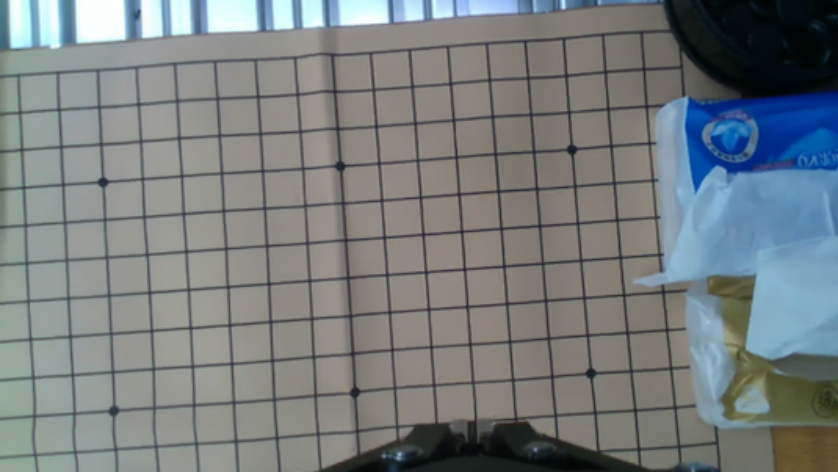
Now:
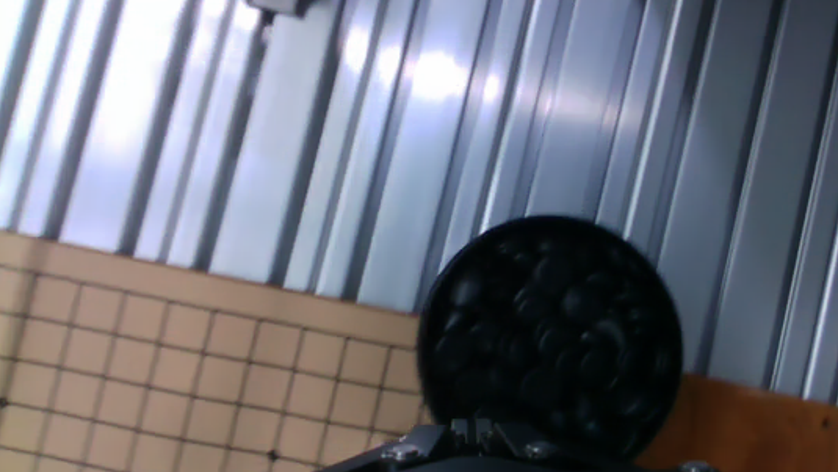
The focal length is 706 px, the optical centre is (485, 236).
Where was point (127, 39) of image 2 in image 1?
out of view
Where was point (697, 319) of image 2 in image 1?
out of view
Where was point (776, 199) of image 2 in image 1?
out of view
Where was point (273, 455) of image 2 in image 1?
[571, 151]
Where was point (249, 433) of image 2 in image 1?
[546, 138]
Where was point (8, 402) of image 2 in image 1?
[343, 166]
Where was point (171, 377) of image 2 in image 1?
[468, 110]
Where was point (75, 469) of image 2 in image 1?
[415, 205]
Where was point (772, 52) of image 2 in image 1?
out of view
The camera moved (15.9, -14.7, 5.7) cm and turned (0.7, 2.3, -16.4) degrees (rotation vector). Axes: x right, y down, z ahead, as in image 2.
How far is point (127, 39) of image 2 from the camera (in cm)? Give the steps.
In image 1: out of view, so can't triangulate
Depth by eye: about 38.5 cm
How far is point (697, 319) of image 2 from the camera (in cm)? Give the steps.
In image 1: out of view, so can't triangulate
Depth by eye: about 39.9 cm
